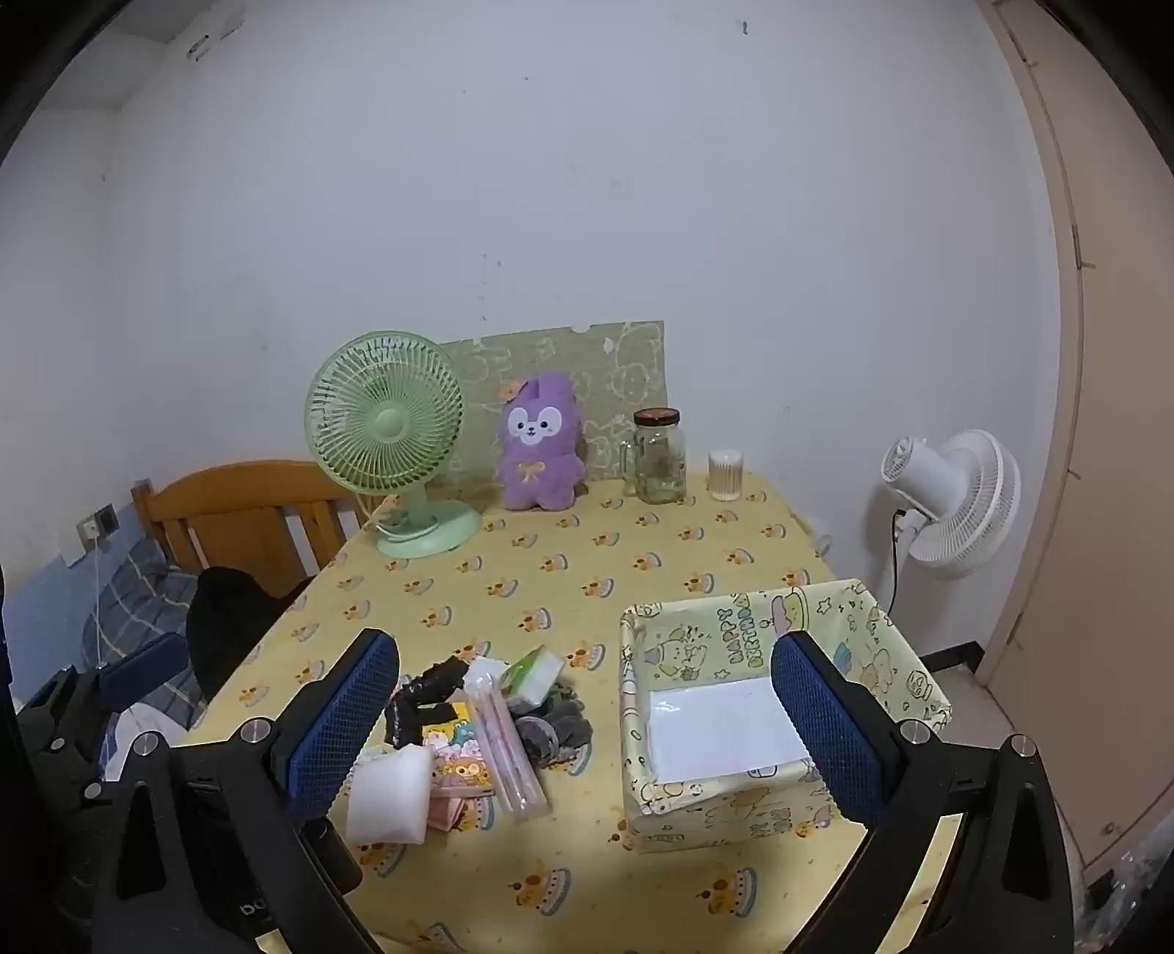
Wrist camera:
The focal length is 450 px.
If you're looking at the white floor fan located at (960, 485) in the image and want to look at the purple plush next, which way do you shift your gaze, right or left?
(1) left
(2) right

1

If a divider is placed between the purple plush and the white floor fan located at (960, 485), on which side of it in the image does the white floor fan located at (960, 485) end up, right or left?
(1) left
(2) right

2

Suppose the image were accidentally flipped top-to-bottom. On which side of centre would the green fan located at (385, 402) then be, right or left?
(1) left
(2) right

1

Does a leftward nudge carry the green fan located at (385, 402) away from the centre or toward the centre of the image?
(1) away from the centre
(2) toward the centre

1

